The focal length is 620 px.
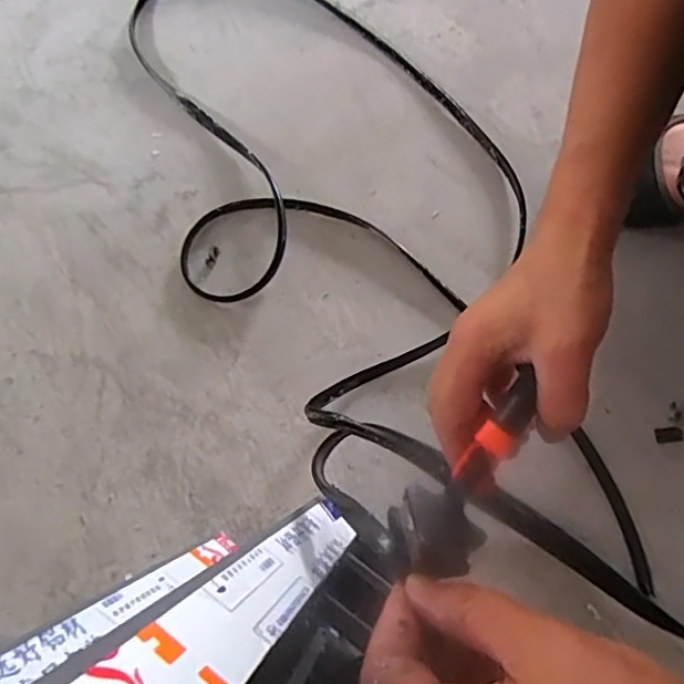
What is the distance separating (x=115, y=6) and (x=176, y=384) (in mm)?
390

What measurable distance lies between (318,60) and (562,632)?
527mm

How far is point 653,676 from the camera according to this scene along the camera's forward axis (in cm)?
19.2

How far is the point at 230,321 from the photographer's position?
0.527m

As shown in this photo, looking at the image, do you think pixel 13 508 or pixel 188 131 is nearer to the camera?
pixel 13 508

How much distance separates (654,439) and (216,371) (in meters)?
0.356

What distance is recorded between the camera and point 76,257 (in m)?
0.557

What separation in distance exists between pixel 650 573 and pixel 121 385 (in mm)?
437

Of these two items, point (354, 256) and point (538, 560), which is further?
point (354, 256)

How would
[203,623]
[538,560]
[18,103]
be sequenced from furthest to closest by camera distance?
[18,103]
[538,560]
[203,623]

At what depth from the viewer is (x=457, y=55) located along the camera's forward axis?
565mm

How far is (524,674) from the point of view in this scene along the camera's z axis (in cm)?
20.3

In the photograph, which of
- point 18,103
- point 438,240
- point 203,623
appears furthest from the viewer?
point 18,103

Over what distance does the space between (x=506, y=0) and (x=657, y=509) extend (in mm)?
482

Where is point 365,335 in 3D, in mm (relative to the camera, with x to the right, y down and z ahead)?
(22, -7, 512)

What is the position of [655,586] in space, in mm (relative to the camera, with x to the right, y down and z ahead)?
(233, 179, 450)

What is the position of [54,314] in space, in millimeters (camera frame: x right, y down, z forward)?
(-240, -25, 546)

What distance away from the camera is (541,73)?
55.1 centimetres

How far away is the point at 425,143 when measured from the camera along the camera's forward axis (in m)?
0.544

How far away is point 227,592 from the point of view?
0.241 metres

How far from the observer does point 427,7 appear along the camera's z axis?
57.8 cm

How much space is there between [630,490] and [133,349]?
1.367ft
